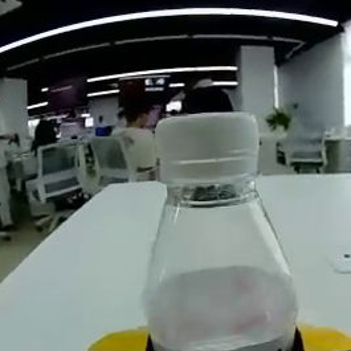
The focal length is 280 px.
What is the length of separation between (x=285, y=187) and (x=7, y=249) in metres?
2.57

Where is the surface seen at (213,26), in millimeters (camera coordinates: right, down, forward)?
(619, -2805, 4729)

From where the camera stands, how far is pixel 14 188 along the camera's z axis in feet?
9.47

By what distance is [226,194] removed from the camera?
8.1 centimetres

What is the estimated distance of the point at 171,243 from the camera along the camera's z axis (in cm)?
8.4

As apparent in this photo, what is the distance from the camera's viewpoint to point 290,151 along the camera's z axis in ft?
9.64

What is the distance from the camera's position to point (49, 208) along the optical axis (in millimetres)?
3010

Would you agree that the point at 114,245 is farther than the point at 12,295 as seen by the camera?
Yes

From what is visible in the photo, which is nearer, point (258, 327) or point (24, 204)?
point (258, 327)

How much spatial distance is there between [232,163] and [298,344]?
6.7 cm

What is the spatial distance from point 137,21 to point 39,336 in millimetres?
5158

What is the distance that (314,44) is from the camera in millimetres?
4663

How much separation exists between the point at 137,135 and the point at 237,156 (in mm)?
2180

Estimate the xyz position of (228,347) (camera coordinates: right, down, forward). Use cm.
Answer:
(1.4, 5.1, 7.1)

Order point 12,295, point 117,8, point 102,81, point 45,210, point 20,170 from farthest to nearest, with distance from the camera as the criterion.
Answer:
point 102,81, point 117,8, point 45,210, point 20,170, point 12,295

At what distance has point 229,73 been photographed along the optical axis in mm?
5741

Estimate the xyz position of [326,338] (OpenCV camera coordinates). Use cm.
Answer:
(5.1, 5.6, 7.5)

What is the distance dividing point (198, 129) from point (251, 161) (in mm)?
19

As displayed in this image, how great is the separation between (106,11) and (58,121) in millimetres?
2135

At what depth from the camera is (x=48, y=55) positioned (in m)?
4.92

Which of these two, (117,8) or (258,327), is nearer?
(258,327)

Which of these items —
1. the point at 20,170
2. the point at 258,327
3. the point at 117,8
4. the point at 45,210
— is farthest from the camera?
the point at 117,8

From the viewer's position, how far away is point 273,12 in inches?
138.93
